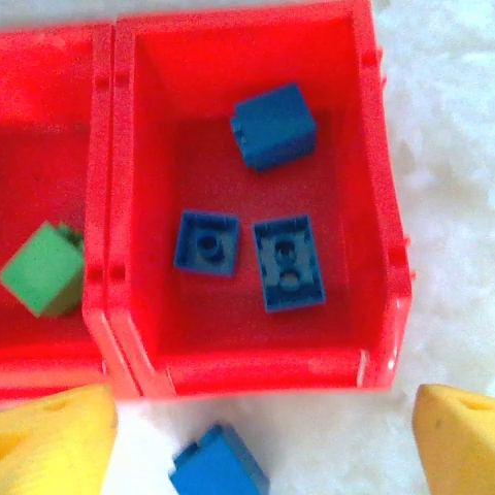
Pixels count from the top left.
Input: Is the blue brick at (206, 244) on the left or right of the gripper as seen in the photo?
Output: Left.
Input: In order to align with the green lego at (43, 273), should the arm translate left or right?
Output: Left.
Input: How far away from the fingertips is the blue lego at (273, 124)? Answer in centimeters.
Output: 16.7 centimetres.
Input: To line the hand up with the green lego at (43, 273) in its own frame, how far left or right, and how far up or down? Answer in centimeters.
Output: 11.6 centimetres left, 3.0 centimetres down.
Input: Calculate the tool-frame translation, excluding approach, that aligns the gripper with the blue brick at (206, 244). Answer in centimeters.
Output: 3.1 centimetres left, 2.3 centimetres down.
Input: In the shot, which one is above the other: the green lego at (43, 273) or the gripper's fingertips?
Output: The green lego at (43, 273).
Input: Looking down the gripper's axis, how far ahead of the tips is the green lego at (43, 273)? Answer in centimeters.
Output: 11.8 centimetres.
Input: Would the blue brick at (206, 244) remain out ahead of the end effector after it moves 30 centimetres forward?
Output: Nope.
